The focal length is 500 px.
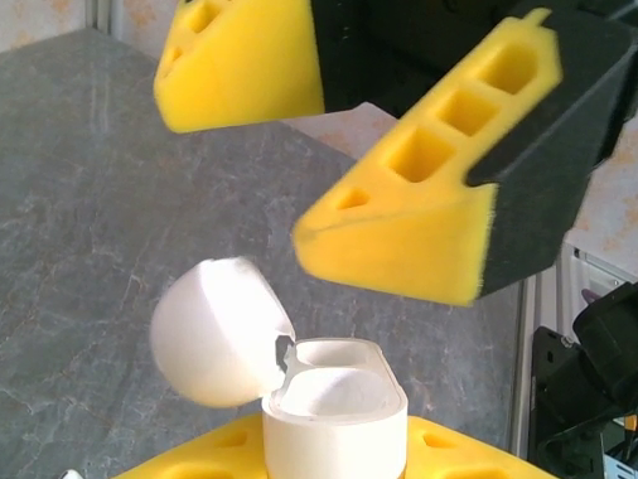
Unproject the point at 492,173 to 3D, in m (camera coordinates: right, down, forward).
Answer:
(0.029, -0.011, 0.083)

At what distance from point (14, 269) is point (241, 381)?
1.372 feet

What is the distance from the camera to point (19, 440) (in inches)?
12.43

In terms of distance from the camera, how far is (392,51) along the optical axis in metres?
0.169

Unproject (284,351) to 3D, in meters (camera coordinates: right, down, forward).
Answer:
(-0.005, 0.016, 0.072)

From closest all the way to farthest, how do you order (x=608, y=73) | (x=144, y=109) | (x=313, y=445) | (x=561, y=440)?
(x=313, y=445)
(x=608, y=73)
(x=561, y=440)
(x=144, y=109)

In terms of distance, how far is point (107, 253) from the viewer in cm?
44.8

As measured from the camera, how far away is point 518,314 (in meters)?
0.567

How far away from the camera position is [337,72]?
0.176 m

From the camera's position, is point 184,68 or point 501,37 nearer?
point 501,37

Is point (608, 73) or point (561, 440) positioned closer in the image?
point (608, 73)

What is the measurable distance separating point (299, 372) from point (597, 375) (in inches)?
17.56

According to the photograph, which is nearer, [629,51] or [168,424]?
[629,51]

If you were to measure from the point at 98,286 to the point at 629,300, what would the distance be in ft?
1.441

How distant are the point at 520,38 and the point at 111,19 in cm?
82.5

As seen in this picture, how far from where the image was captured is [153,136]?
59.7cm

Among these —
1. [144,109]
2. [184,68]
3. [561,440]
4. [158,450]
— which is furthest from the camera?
[144,109]

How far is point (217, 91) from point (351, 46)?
0.052 meters

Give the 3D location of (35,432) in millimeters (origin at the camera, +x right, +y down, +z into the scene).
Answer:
(-186, 127, 322)

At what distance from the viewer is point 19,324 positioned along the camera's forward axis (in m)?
0.374

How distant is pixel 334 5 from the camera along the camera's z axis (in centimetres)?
16.0

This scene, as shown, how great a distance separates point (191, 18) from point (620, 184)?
2.173 feet

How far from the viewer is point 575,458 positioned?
1.390 feet
